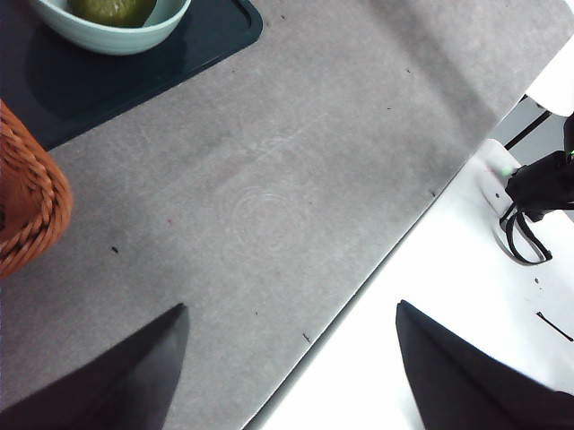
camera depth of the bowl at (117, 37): 29cm
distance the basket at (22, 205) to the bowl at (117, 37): 13cm
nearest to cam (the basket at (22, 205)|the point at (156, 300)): the basket at (22, 205)
